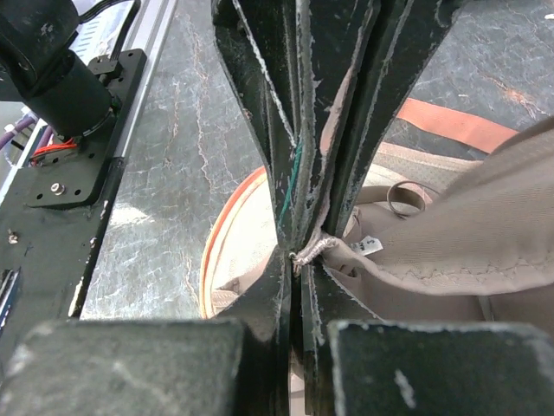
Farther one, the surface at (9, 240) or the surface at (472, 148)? The surface at (9, 240)
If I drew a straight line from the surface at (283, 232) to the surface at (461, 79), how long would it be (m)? 0.256 metres
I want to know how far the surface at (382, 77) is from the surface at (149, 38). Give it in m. 0.434 metres
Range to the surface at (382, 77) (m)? 0.089 metres
